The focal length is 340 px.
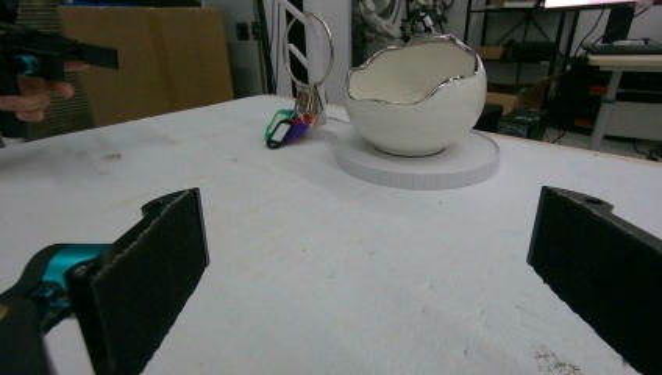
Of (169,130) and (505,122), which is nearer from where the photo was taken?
(169,130)

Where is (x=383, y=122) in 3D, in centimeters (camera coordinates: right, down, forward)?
(4.7, -5.8, 29.7)

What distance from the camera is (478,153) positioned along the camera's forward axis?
1.080 feet

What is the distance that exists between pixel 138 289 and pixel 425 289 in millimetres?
155

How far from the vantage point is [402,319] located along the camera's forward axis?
0.167 meters

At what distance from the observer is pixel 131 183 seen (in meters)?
0.336

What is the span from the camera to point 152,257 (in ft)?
0.220

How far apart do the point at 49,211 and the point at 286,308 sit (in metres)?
0.249

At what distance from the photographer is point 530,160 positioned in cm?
34.4

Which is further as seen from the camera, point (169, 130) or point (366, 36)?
point (366, 36)

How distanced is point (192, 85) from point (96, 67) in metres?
0.444

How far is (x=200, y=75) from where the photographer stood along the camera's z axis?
186.9cm

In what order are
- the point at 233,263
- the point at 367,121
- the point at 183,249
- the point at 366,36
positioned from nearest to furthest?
1. the point at 183,249
2. the point at 233,263
3. the point at 367,121
4. the point at 366,36

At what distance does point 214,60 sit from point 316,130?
1.715 meters

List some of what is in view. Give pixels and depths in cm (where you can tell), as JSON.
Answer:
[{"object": "tags", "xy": [288, 130], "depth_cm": 41.9}, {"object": "bowl", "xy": [419, 97]}]

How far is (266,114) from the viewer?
1.886 feet

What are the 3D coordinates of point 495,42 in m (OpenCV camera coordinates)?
(1.505, -1.319, 3.054)

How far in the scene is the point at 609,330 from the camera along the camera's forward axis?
0.068 meters
